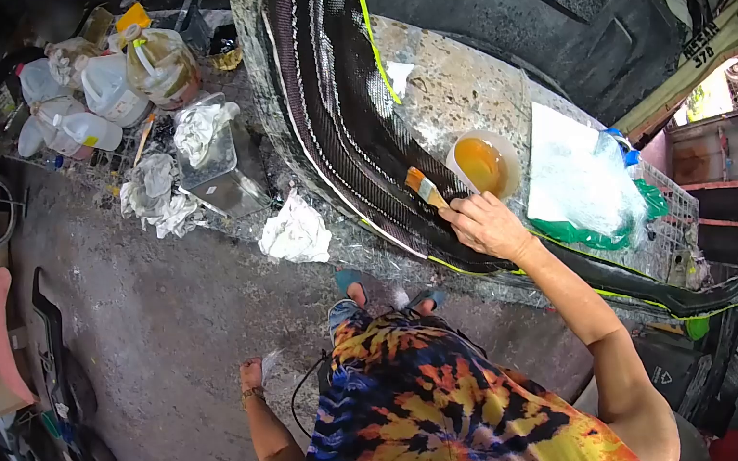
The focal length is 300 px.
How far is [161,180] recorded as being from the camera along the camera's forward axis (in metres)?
0.536

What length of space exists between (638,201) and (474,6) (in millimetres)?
1151

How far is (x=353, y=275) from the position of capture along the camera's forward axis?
135.9cm

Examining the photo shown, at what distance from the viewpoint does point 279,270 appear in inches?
54.58

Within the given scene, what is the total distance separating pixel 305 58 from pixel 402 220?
0.313 m

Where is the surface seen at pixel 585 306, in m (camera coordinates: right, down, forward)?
(0.323, 0.117, 0.348)

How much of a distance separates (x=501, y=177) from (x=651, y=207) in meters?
0.663

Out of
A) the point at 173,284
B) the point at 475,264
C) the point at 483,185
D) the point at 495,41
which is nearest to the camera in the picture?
the point at 475,264

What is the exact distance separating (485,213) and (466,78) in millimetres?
503

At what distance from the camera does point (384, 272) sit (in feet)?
2.218

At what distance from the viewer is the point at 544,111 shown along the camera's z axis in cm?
71.4

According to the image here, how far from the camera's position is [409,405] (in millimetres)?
299

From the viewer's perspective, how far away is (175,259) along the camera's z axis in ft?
4.416

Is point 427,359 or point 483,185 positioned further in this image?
point 483,185

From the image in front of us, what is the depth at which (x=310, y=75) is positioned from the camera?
0.324m

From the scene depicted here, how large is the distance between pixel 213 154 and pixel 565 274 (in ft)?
1.911

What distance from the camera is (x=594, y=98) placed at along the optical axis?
1260 millimetres

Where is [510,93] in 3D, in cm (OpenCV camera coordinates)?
(39.7, -39.5, 71.2)

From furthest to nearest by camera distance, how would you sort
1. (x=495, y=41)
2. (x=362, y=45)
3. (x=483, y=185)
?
1. (x=495, y=41)
2. (x=483, y=185)
3. (x=362, y=45)

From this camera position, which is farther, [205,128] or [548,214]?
[548,214]

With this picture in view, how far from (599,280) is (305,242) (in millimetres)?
822

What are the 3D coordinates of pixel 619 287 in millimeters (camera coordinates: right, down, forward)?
(773, 183, 661)

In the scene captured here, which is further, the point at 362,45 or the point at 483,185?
the point at 483,185
